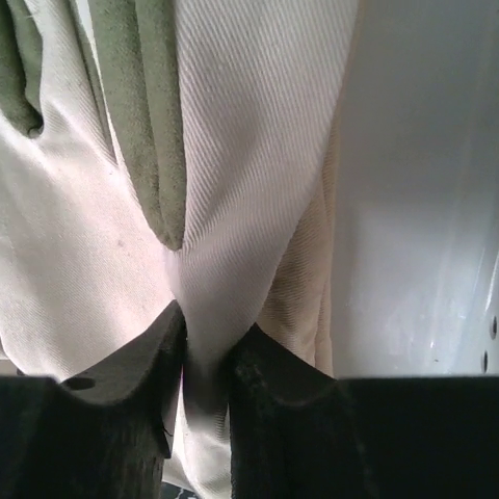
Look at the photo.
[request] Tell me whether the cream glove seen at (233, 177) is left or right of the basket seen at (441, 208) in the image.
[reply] Left
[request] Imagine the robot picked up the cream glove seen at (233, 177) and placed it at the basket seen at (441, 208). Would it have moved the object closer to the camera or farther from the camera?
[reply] Farther
